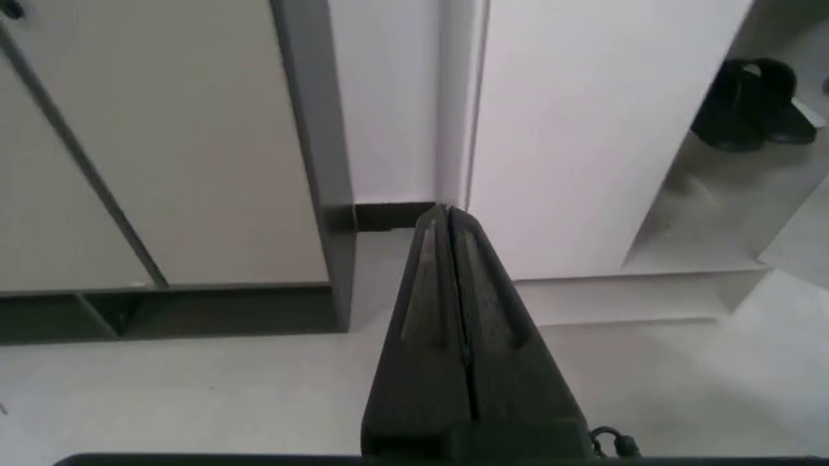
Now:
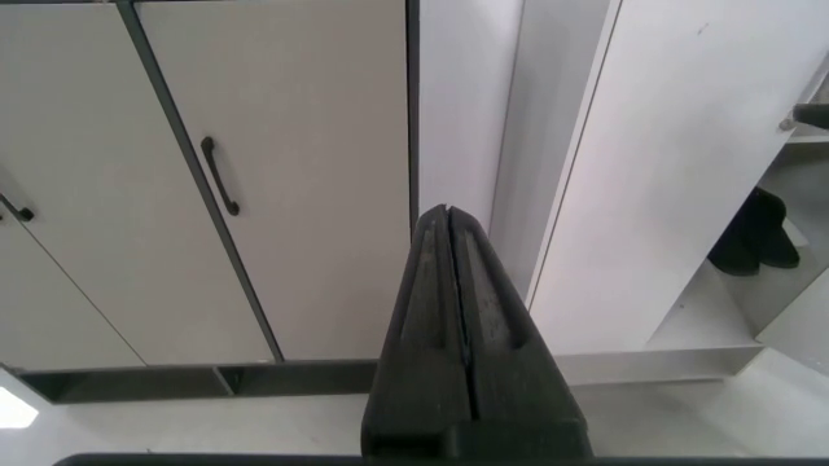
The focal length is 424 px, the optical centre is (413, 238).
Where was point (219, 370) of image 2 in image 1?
[88, 300]
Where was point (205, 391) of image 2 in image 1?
[83, 333]
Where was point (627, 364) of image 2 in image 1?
[603, 301]
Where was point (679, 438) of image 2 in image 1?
[665, 384]
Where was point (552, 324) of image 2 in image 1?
[500, 232]
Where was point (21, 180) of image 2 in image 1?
out of view
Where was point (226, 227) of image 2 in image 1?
[22, 61]
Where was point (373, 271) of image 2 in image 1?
[249, 142]
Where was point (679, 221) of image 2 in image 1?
[653, 62]
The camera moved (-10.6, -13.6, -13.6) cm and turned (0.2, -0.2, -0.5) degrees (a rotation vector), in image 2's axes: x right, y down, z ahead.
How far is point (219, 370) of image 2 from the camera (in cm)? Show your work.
Match in image 1: (88, 300)
Lens distortion: small
With the camera's turn undone = (88, 300) rotated by (-0.2, 0.2, 0.5) degrees = (90, 299)
Shift in x = 90 − 219 = -129 px
Pixels from centre = 90 − 413 = -323 px
Depth = (focal length × move right − pixels from centre × move ahead) ÷ shift = (424 × (-10.6) − (-323) × (-13.6)) ÷ (-129) = (-4494.4 − 4392.8) ÷ (-129) = -8887.2 ÷ (-129) = 68.9 cm
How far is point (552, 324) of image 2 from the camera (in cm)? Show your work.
Match in image 1: (500, 232)
Lens distortion: small
With the camera's turn undone = (500, 232) rotated by (-0.2, 0.2, 0.5) degrees = (502, 234)
Shift in y = 234 − 324 = -90 px
Pixels from centre = 234 − 238 = -4 px
Depth = (focal length × move down − pixels from centre × move ahead) ÷ shift = (424 × (-13.6) − (-4) × (-13.6)) ÷ (-90) = (-5766.4 − 54.4) ÷ (-90) = -5820.8 ÷ (-90) = 64.7 cm
